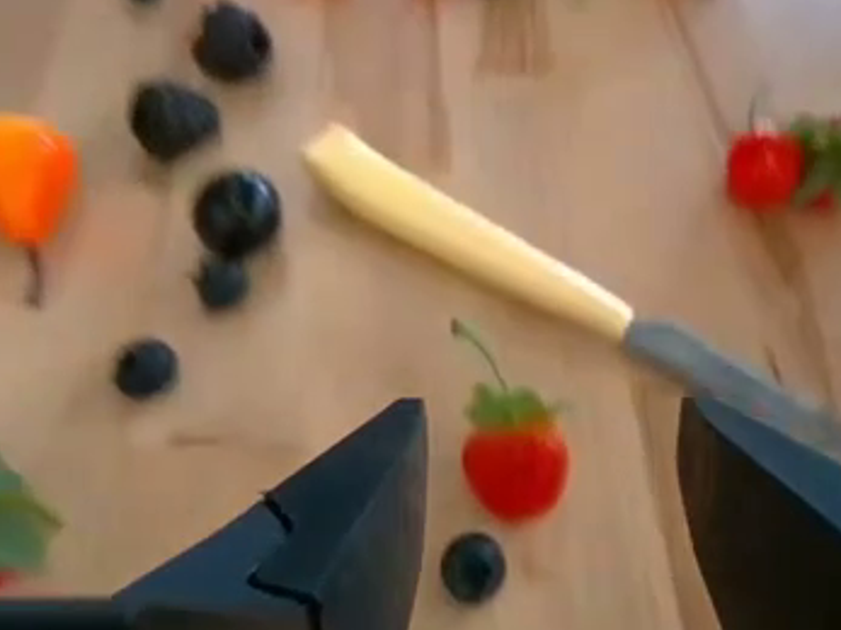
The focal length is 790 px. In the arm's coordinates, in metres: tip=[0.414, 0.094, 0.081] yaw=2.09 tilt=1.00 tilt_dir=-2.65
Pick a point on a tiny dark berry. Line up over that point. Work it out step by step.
Tiny dark berry: pixel (476, 553)
Where the gripper would land: (516, 615)
Offset right in the picture ≈ -0.010 m
Offset up in the picture ≈ 0.010 m
Picture right, in the arm's axes = (cos(yaw), sin(yaw)) = (cos(2.09), sin(2.09)) = (-0.496, 0.868)
Picture up, in the arm's axes = (-sin(yaw), cos(yaw)) = (-0.868, -0.496)
Move = offset right · picture right + offset up · picture up = -0.010 · (-0.496, 0.868) + 0.010 · (-0.868, -0.496) = (-0.004, -0.014) m
Target = tip + move = (0.414, 0.094) + (-0.004, -0.014) = (0.410, 0.080) m
Length of the move = √((-0.004)² + (-0.014)²) = 0.015 m
Lined up to begin with (within 0.02 m)? 0.015 < 0.02, so yes
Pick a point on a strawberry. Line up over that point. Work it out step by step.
Strawberry: pixel (512, 451)
Where the gripper would land: (516, 615)
Offset right in the picture ≈ -0.002 m
Offset up in the picture ≈ 0.033 m
Picture right, in the arm's axes = (cos(yaw), sin(yaw)) = (cos(2.09), sin(2.09)) = (-0.496, 0.868)
Picture up, in the arm's axes = (-sin(yaw), cos(yaw)) = (-0.868, -0.496)
Move = offset right · picture right + offset up · picture up = -0.002 · (-0.496, 0.868) + 0.033 · (-0.868, -0.496) = (-0.028, -0.018) m
Target = tip + move = (0.414, 0.094) + (-0.028, -0.018) = (0.386, 0.076) m
Length of the move = √((-0.028)² + (-0.018)²) = 0.033 m
Lined up to begin with (within 0.02 m)? 0.033 ≥ 0.02, so no
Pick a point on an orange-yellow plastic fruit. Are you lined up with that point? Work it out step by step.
Orange-yellow plastic fruit: pixel (18, 161)
Where the gripper would land: (516, 615)
Offset right in the picture ≈ -0.134 m
Offset up in the picture ≈ 0.103 m
Picture right, in the arm's axes = (cos(yaw), sin(yaw)) = (cos(2.09), sin(2.09)) = (-0.496, 0.868)
Picture up, in the arm's axes = (-sin(yaw), cos(yaw)) = (-0.868, -0.496)
Move = offset right · picture right + offset up · picture up = -0.134 · (-0.496, 0.868) + 0.103 · (-0.868, -0.496) = (-0.023, -0.167) m
Target = tip + move = (0.414, 0.094) + (-0.023, -0.167) = (0.391, -0.073) m
Length of the move = √((-0.023)² + (-0.167)²) = 0.169 m
Lined up (within 0.02 m)? 0.169 ≥ 0.02, so no
